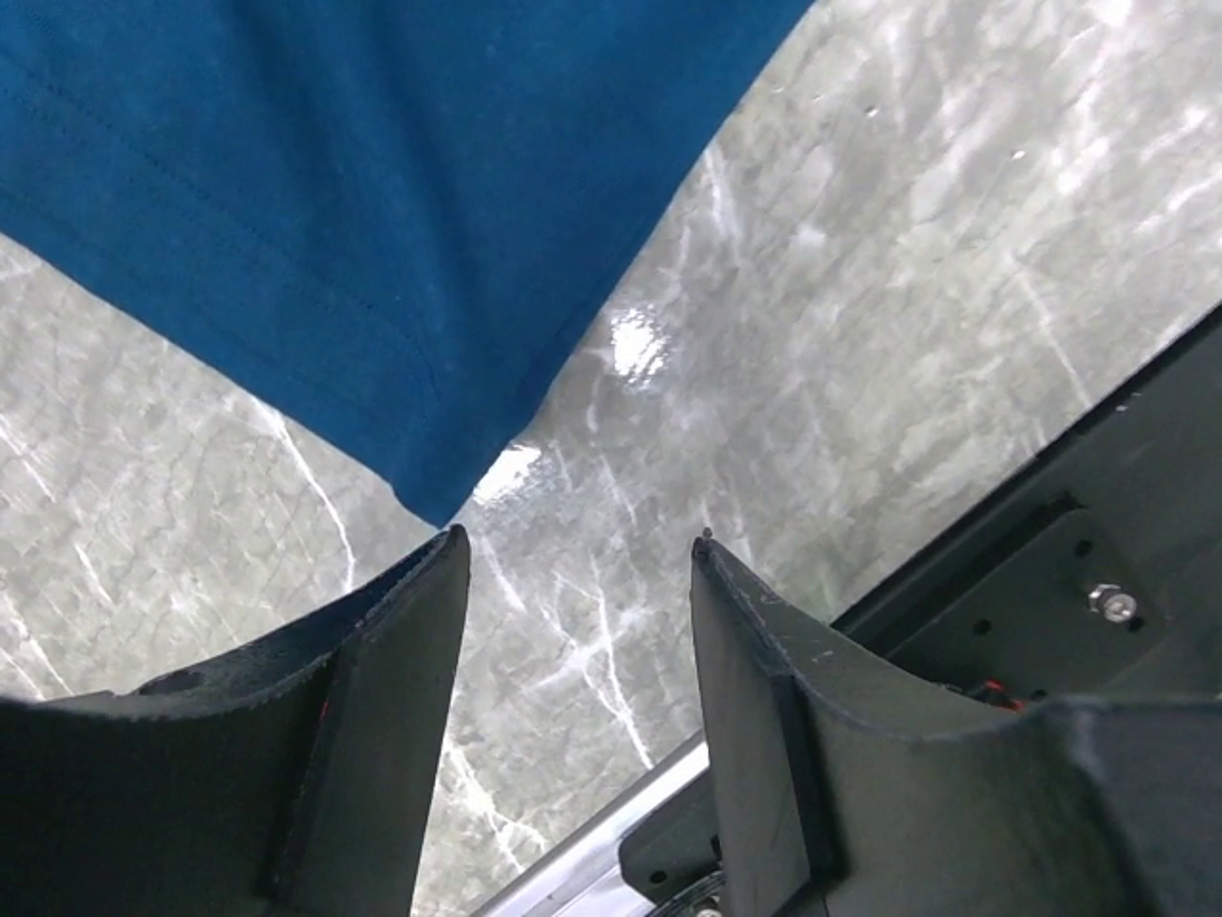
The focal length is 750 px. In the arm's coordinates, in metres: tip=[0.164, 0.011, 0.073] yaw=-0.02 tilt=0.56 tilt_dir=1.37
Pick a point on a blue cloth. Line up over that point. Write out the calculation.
Blue cloth: pixel (379, 205)
Spot straight below the gripper: (563, 445)
Error right in the image ≈ -0.045 m
Error up in the image ≈ 0.066 m
Image right, in the arm's axes = (cos(yaw), sin(yaw)) = (cos(-0.02), sin(-0.02)) = (1.000, -0.020)
Image up, in the arm's axes = (-sin(yaw), cos(yaw)) = (0.020, 1.000)
Move = error right × image right + error up × image up = -0.045 × (1.000, -0.020) + 0.066 × (0.020, 1.000) = (-0.044, 0.067) m
Target = tip + move = (0.164, 0.011) + (-0.044, 0.067) = (0.120, 0.078) m
Length of the move = √((-0.044)² + 0.067²) = 0.080 m
Already lined up (within 0.02 m)? 0.080 ≥ 0.02, so no
